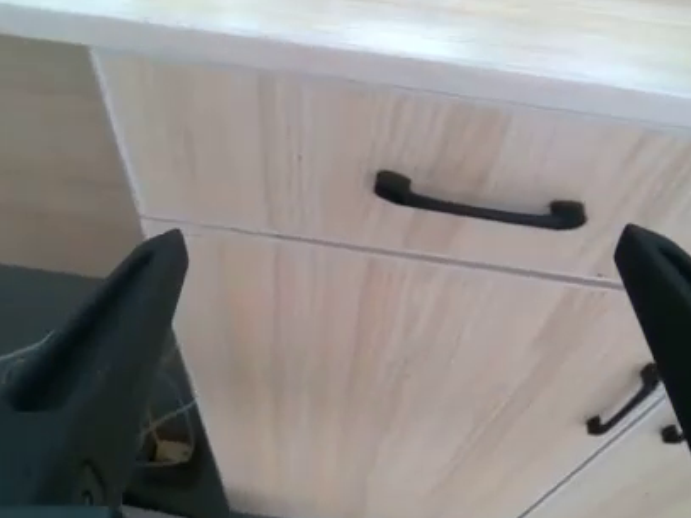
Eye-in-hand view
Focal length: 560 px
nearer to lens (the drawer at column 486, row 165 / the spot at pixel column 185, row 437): The drawer at column 486, row 165.
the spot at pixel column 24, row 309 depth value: 120.5 centimetres.
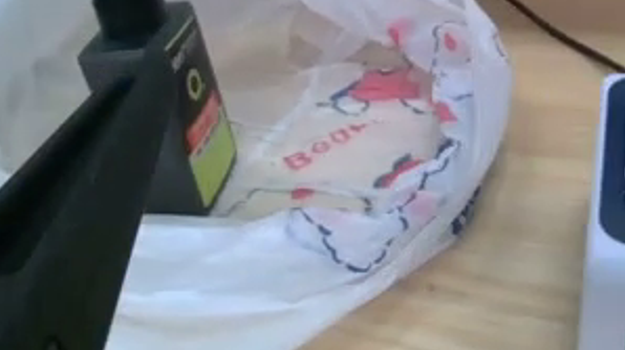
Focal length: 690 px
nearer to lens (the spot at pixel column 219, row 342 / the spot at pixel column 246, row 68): The spot at pixel column 219, row 342.
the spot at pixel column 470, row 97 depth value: 34.4 centimetres.
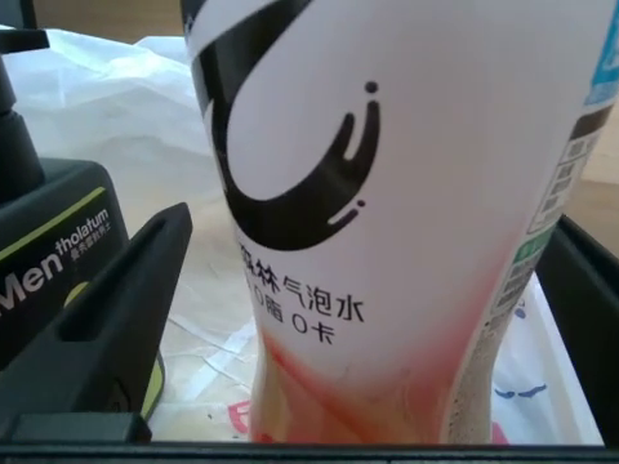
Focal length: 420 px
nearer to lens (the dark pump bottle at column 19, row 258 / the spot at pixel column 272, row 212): The spot at pixel column 272, row 212.
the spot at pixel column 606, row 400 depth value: 8.1 centimetres.
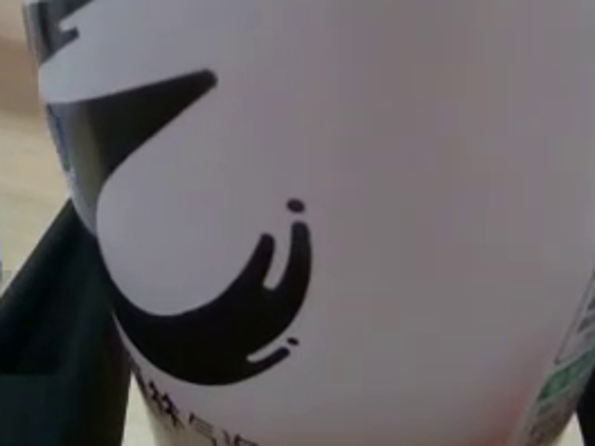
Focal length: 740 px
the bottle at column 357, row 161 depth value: 5.9 centimetres.
